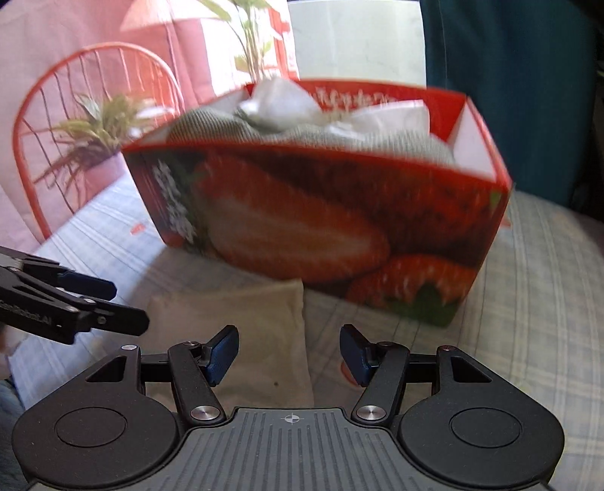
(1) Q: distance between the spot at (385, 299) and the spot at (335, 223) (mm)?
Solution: Approx. 72 mm.
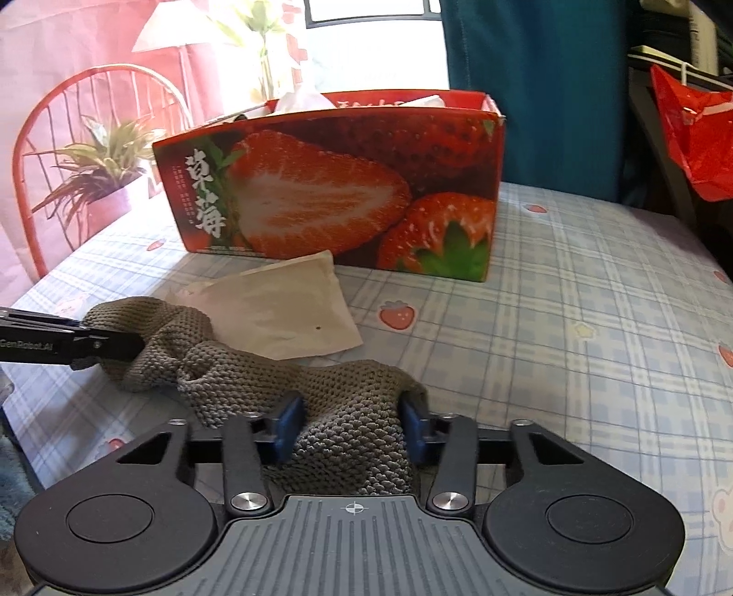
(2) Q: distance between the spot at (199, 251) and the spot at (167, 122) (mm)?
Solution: Approx. 446 mm.
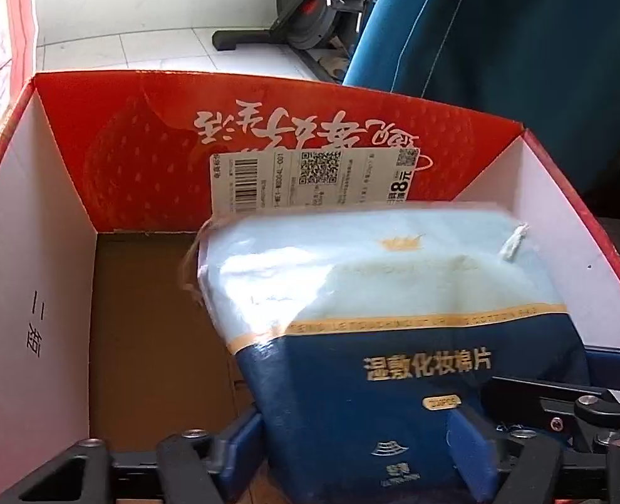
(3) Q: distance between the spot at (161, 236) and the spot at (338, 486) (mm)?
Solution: Approx. 206 mm.
